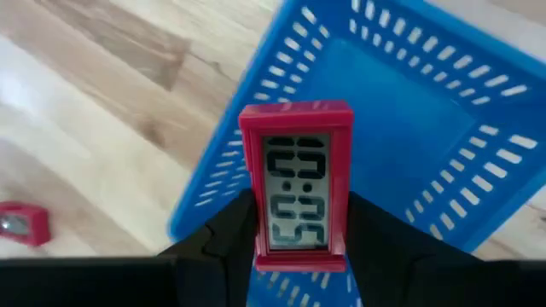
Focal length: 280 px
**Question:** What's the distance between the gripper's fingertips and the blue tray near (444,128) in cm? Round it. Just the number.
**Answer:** 9

